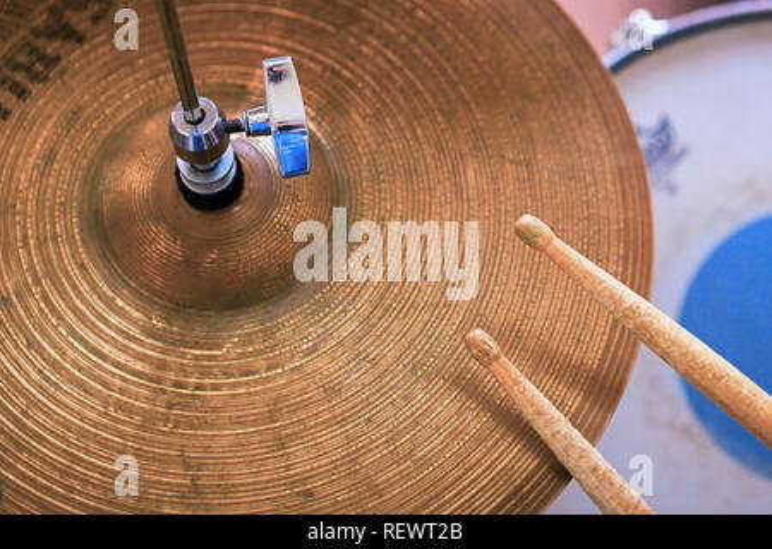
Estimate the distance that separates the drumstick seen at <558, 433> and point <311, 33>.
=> 23.7 centimeters
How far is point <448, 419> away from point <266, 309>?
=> 10.9 centimeters
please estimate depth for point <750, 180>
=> 62.2 centimeters
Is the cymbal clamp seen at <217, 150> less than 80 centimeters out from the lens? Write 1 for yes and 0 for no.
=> 1
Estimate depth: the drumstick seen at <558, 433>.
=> 46.3 centimeters
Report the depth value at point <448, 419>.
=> 48.4 centimeters
